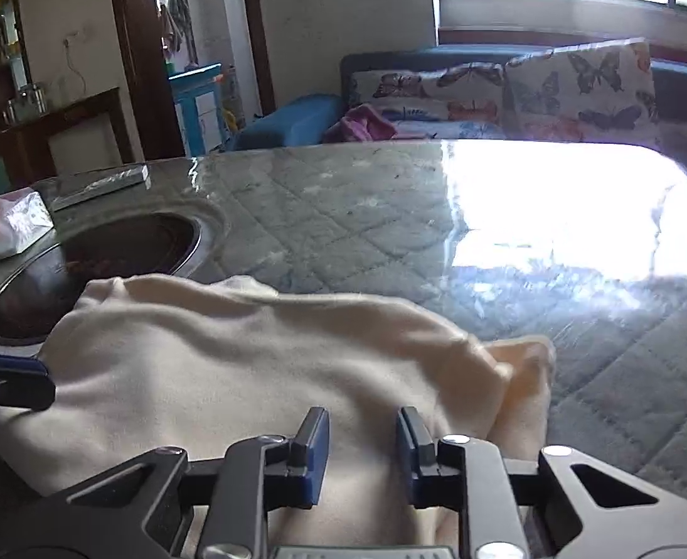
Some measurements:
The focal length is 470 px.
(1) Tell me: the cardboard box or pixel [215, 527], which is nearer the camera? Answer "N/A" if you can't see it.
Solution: N/A
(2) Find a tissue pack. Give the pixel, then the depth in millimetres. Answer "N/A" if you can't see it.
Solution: [2, 236], 449mm
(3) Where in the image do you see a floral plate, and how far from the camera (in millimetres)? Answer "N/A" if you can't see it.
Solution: N/A
